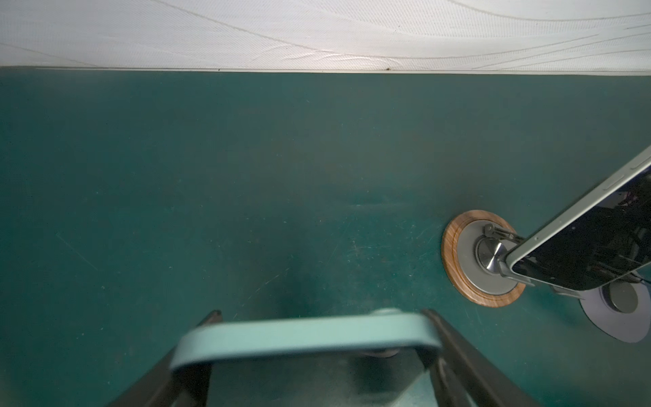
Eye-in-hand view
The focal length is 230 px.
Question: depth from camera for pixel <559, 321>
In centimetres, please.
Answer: Estimated at 23.7 cm.

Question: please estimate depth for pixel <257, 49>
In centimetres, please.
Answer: The camera is 28.6 cm from pixel <257, 49>.

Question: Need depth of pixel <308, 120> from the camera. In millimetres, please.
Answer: 279 mm.

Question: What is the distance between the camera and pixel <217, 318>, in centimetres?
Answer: Roughly 9.6 cm.

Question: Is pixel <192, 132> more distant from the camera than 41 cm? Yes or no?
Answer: no

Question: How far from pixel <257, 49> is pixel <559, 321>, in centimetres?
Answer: I get 44.4 cm.

